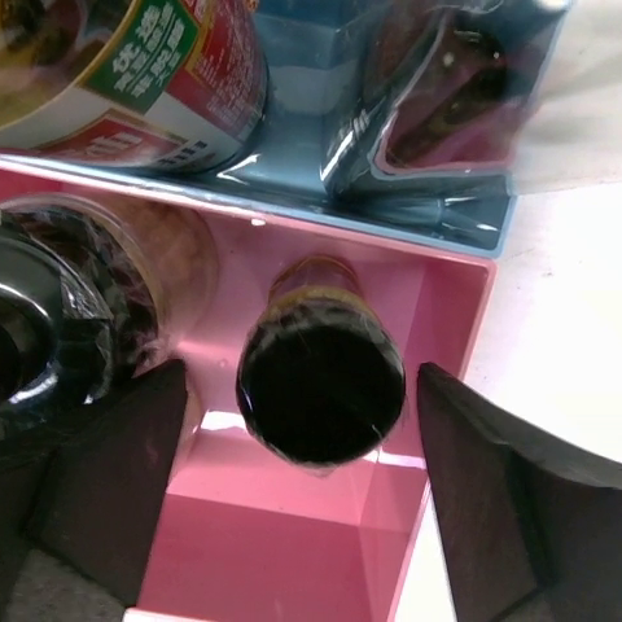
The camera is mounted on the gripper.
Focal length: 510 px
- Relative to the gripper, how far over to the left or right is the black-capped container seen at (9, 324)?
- Laterally, the black-capped container seen at (9, 324) lies away from the gripper tips by 0.055 m to the left.
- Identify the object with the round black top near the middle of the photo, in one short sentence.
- It is a small container with a black cap.
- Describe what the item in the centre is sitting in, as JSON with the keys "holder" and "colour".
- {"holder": "open bin", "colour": "pink"}
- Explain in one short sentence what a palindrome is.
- A palindrome is a word or phrase that reads the same forwards and backwards.
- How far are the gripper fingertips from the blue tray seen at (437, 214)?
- The blue tray seen at (437, 214) sits 0.085 m from the gripper's fingertips.
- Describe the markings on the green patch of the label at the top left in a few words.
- White Chinese characters
